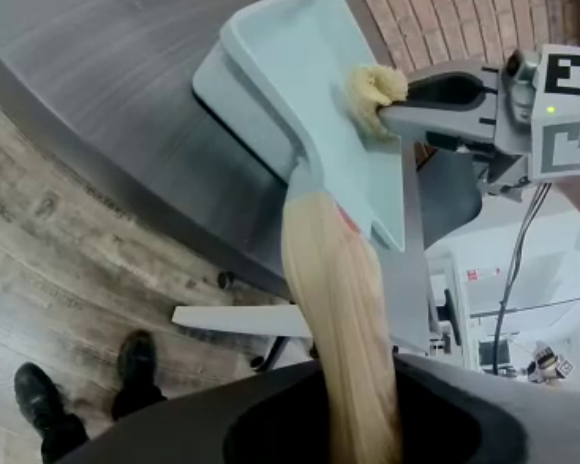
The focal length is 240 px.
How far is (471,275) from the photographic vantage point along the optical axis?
1.134m

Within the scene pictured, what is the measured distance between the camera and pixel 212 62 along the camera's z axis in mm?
81

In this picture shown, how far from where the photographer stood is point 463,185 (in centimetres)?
75.7

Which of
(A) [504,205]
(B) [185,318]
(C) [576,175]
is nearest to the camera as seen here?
(C) [576,175]

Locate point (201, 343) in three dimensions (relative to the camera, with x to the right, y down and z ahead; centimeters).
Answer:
(-31.2, 36.7, 77.9)

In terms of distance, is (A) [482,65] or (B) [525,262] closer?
(A) [482,65]

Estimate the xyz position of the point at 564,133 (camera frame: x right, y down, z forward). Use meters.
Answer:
(0.167, -0.068, 0.080)

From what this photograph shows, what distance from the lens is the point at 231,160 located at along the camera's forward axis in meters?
0.100

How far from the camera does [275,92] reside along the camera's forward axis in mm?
80

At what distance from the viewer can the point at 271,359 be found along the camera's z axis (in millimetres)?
921

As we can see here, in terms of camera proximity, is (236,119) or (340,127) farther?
(340,127)

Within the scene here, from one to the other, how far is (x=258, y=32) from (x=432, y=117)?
139 mm

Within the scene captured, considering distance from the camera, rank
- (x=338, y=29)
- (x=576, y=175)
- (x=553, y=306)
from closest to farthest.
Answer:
(x=576, y=175)
(x=338, y=29)
(x=553, y=306)

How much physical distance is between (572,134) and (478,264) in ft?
4.359

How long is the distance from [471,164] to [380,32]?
0.570 meters

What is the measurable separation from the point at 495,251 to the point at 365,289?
134.3cm

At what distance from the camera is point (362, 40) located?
0.642ft

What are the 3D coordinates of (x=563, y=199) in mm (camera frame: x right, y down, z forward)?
(1234, -172, 636)

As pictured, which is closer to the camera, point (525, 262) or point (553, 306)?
point (525, 262)

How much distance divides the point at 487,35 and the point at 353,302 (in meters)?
0.890

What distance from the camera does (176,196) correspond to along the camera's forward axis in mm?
80

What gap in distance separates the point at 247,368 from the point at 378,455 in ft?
3.118

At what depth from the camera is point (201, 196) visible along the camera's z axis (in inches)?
3.44
